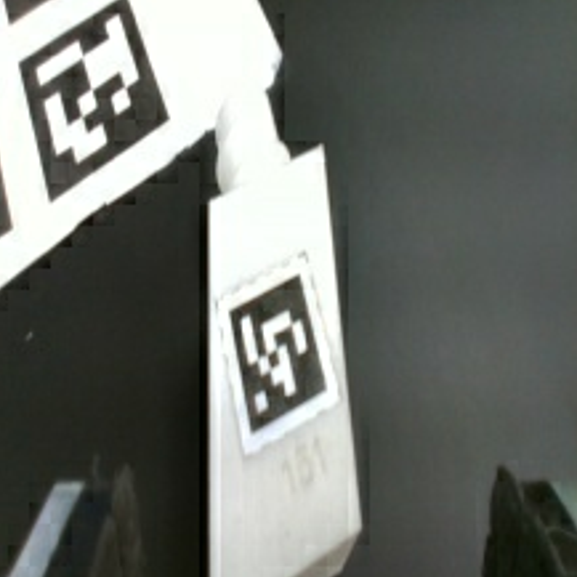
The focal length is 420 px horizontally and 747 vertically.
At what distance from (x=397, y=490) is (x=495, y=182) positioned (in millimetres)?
83

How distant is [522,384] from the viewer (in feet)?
0.47

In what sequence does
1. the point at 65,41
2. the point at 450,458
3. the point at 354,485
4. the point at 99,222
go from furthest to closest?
1. the point at 65,41
2. the point at 99,222
3. the point at 450,458
4. the point at 354,485

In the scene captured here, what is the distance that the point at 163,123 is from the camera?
0.17 metres

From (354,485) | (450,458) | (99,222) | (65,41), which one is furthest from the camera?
(65,41)

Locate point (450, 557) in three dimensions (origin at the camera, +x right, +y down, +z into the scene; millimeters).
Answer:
(49, 45, 127)

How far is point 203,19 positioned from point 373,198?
0.09m

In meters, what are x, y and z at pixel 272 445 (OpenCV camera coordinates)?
(-0.004, 0.021, 0.099)

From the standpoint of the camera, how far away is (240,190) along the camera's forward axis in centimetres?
11.9

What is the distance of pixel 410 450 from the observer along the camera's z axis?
0.14 metres

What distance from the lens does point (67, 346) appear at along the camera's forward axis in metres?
0.14

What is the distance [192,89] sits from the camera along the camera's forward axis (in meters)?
0.17

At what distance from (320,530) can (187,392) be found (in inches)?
2.41

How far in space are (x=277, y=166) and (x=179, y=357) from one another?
0.05 meters

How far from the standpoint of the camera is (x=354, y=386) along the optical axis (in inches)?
5.55

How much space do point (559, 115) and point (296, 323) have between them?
0.454 ft

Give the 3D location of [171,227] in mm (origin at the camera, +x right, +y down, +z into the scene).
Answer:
(-44, -13, 156)

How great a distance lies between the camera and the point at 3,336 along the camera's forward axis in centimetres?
14.2

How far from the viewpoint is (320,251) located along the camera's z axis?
0.374 ft

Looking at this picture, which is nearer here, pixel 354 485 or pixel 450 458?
pixel 354 485

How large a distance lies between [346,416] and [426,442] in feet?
0.16

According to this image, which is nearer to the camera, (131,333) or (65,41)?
(131,333)

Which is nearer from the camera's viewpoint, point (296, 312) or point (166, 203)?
point (296, 312)
